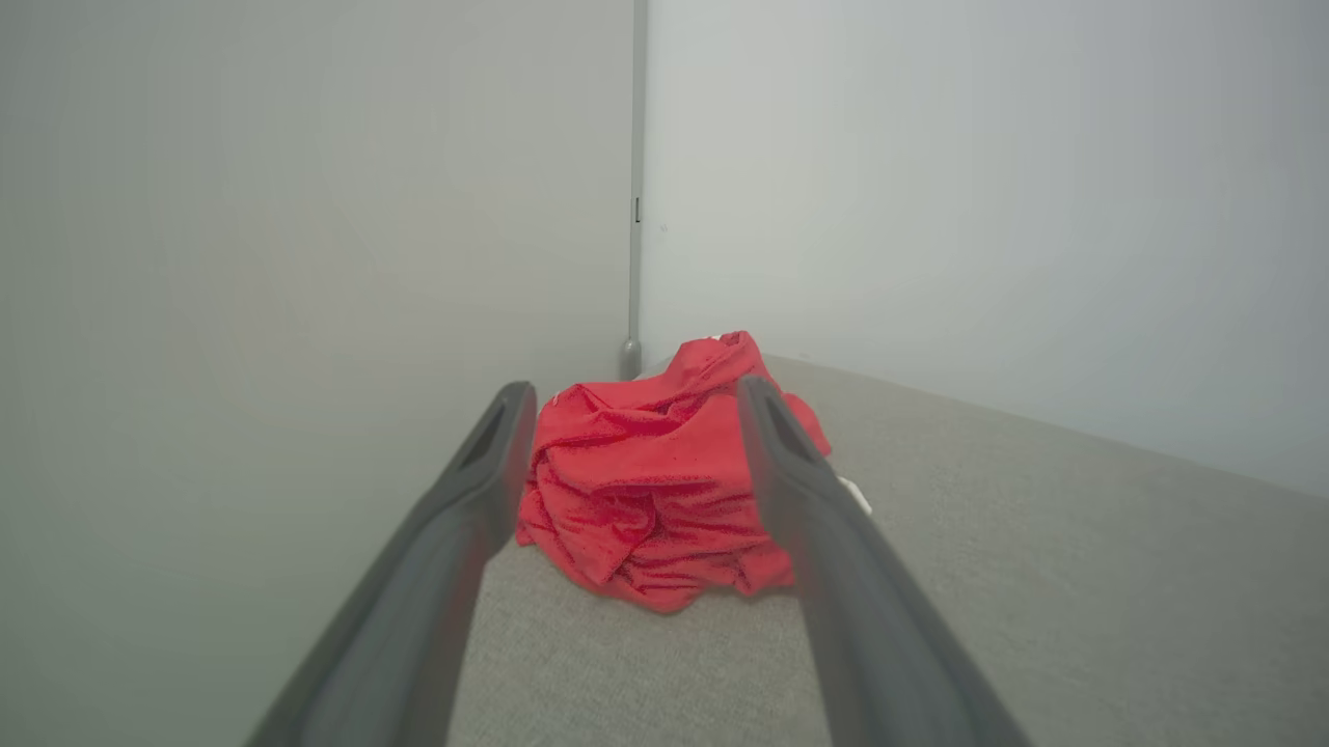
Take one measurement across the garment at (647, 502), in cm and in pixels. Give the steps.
Physical size ≈ 14.6 cm
Endpoints: (634, 381), (660, 611)
Apparent size = √((660 - 634)² + (611 - 381)²) = 231 px
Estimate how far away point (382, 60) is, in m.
0.400
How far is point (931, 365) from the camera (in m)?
0.646
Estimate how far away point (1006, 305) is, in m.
0.581
